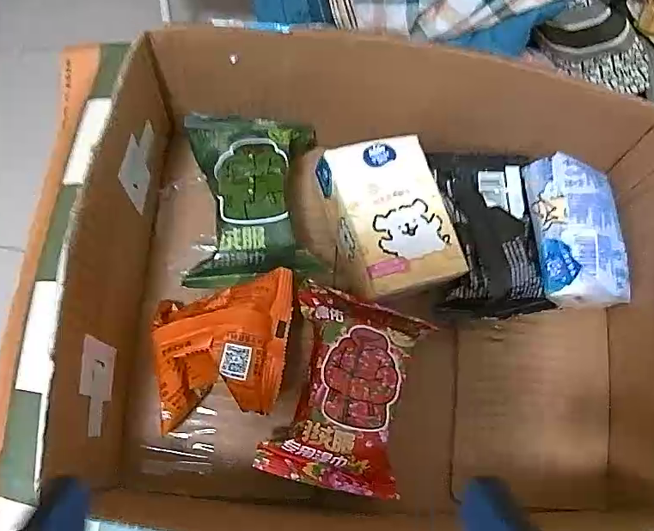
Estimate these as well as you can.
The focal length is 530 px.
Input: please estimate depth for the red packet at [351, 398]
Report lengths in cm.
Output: It's roughly 27.8 cm from the lens.
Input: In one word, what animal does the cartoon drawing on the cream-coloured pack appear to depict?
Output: Dog
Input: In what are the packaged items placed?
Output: The items are placed inside an open cardboard box.
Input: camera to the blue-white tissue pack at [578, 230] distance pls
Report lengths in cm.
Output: The blue-white tissue pack at [578, 230] sits about 31.2 cm away.
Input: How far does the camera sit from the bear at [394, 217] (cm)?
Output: About 30.2 cm from the camera.
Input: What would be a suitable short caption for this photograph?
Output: Colourful packets in an open box
